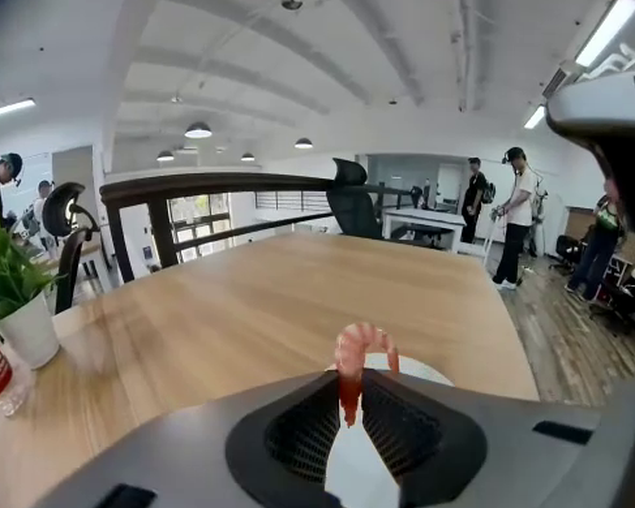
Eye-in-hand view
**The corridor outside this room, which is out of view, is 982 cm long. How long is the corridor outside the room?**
The corridor is 982 cm long.

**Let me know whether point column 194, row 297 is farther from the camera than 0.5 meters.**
No.

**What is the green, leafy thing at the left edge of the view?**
A potted plant

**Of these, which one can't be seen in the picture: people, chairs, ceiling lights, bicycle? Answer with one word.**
Bicycle

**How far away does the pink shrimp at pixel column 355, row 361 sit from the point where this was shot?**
Approx. 0.094 meters.

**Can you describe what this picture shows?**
A gripper holds a pink shrimp above a white plate on a wooden table, in a bright office with people and chairs in the background.

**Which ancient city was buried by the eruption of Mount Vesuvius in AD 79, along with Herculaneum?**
Pompeii

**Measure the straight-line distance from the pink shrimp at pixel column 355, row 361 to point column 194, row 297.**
Approx. 0.368 meters.

